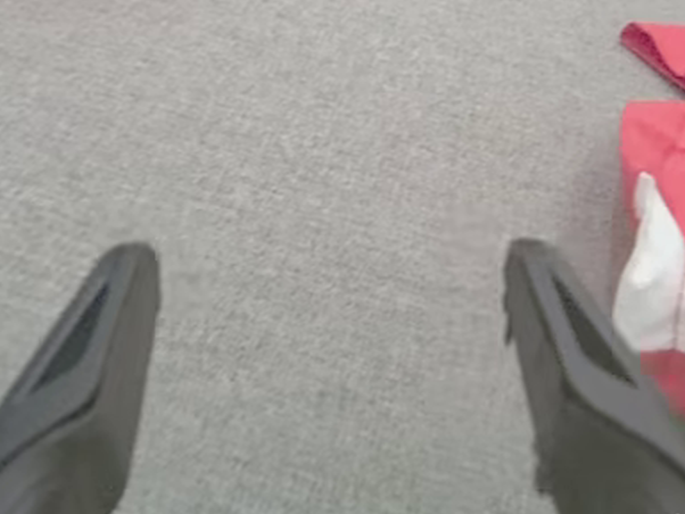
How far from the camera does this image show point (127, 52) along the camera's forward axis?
0.846ft

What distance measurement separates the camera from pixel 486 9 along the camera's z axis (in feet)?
1.101

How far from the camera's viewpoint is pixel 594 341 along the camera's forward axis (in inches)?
3.55

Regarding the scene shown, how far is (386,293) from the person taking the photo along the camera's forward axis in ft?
0.687

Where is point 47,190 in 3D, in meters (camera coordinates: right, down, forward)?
(-0.072, -0.016, 0.210)

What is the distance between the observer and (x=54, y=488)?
0.075 meters

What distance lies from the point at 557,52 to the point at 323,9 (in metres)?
0.087

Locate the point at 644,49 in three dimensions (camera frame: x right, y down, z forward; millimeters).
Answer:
(115, -80, 330)

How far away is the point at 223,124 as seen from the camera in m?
0.242

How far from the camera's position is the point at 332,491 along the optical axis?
17.4cm

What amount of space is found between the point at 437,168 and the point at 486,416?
8.2 centimetres

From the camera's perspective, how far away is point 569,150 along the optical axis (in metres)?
0.268

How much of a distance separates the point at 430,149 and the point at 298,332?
0.082m

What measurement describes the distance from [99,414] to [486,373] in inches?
5.15

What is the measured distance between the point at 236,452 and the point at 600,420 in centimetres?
10.7

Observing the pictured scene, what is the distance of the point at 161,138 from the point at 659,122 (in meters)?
0.139

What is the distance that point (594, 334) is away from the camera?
91 mm

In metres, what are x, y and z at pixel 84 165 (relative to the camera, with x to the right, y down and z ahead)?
(-0.065, -0.023, 0.219)
